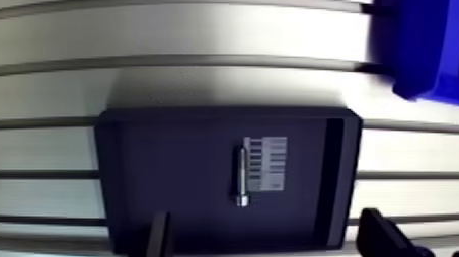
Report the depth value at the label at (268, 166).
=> 32.8 centimeters
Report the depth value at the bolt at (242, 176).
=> 32.2 centimeters
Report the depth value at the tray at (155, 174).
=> 33.3 centimeters
